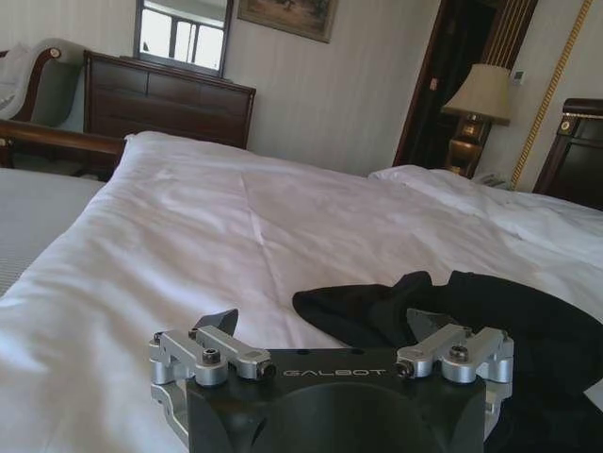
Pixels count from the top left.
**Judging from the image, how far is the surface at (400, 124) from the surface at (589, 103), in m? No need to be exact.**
1.91 metres.

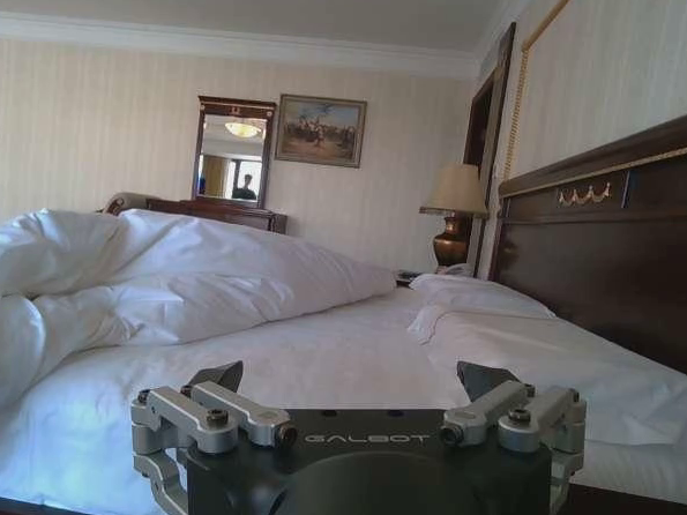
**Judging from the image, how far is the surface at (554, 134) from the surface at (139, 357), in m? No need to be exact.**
1.82 metres.

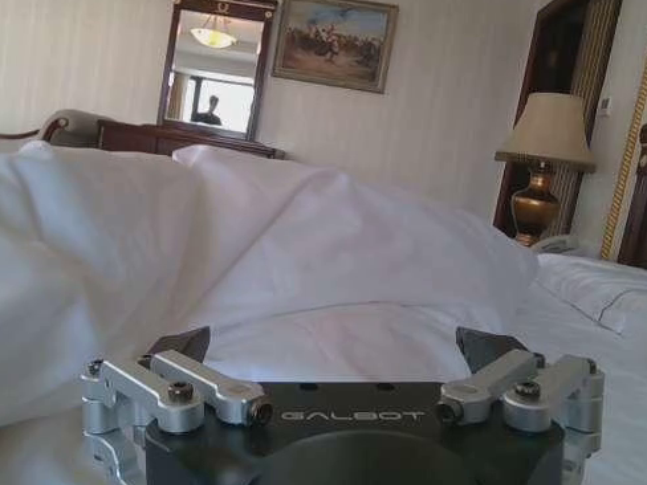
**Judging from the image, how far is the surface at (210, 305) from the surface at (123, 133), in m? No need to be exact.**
3.07 metres.

